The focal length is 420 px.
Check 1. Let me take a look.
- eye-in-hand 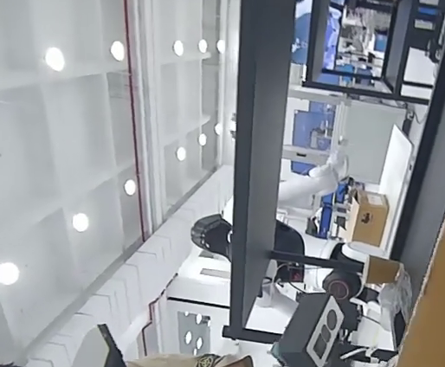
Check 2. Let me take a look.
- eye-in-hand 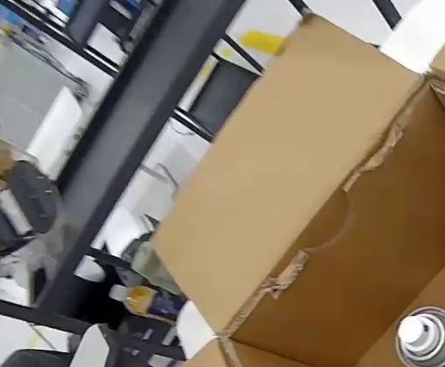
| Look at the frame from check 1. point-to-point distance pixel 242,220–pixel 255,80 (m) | 0.208 |
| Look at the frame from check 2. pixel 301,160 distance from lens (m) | 0.313 |
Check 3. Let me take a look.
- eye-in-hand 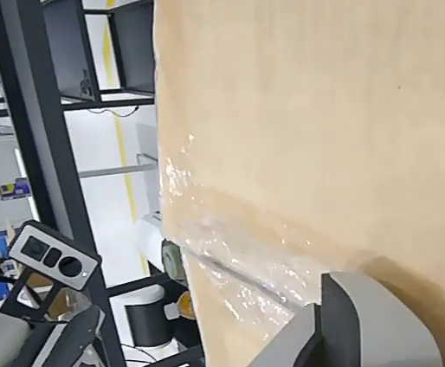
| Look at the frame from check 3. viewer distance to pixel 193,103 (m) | 0.184 |
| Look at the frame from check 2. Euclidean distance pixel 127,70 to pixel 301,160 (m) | 0.658 |
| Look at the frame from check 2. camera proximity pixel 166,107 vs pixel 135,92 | pixel 166,107 |
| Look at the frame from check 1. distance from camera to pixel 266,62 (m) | 0.668 |
